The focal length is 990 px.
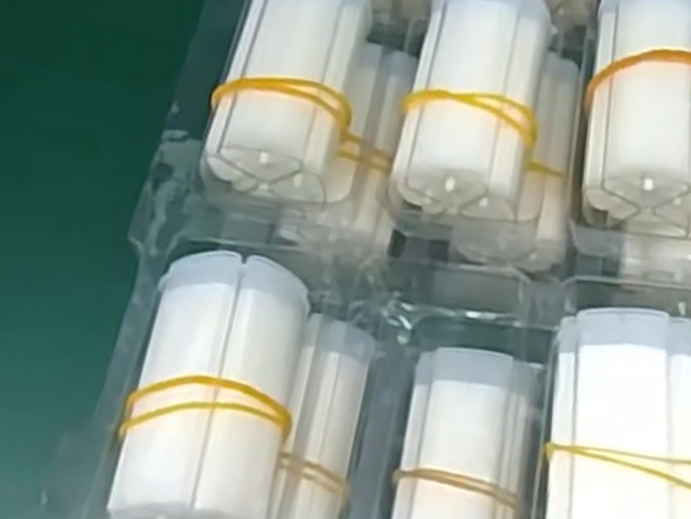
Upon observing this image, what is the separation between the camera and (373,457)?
0.278m

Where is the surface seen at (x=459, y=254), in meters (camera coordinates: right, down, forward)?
(0.035, -0.002, 0.305)

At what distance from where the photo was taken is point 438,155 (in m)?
0.264

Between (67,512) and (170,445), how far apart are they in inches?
1.18

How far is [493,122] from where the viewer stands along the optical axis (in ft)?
0.865

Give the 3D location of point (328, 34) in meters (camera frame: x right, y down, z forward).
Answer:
(-0.005, -0.065, 0.288)

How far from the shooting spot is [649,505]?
220 mm

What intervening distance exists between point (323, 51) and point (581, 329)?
110 mm

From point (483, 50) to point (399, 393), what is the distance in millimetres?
99

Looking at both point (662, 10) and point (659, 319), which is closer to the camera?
point (659, 319)

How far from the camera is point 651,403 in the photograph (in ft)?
0.750

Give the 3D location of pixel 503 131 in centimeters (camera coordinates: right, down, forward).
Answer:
(4.3, -3.5, 26.6)

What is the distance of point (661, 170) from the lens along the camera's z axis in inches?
9.91

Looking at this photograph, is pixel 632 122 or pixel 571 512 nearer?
pixel 571 512

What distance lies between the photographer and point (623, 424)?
0.748 ft

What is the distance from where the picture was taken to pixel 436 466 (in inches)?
10.60

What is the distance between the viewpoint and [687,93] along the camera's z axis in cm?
25.5

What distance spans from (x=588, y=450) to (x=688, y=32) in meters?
0.120

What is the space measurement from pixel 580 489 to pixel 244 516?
7.8 cm

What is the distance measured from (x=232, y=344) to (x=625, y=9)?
0.141 metres
